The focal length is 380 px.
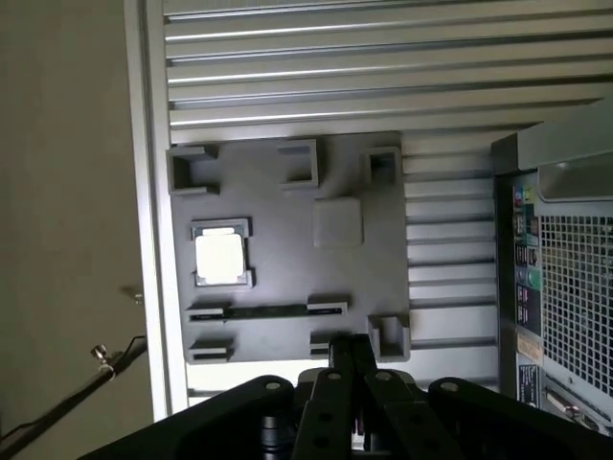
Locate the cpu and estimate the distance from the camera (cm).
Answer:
(219, 257), 33.3 cm

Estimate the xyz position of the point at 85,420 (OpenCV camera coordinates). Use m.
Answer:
(-0.699, 0.590, 1.183)

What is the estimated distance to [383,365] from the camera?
35.6 cm

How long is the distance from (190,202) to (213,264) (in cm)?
6.1

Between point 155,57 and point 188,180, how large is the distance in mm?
121

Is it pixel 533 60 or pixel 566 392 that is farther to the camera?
pixel 533 60

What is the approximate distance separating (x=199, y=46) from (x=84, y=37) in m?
1.066

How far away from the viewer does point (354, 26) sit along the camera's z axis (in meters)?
0.341

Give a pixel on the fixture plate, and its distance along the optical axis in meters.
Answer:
[286,249], 0.346 meters

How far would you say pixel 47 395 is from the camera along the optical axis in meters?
1.181

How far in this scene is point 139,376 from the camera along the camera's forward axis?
116.8cm

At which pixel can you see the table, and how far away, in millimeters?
[286, 78], 344 millimeters

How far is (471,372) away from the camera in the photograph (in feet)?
1.159

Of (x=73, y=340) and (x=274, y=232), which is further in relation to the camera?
(x=73, y=340)

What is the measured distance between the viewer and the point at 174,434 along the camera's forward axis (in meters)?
0.079

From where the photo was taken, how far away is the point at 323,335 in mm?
346

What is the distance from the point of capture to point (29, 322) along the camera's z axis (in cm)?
117.1

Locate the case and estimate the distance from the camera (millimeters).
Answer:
[575,278], 251 millimeters

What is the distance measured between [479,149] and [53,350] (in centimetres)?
133.8

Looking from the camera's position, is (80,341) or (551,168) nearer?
(551,168)

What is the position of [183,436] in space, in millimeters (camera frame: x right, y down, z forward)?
(-26, 43, 79)
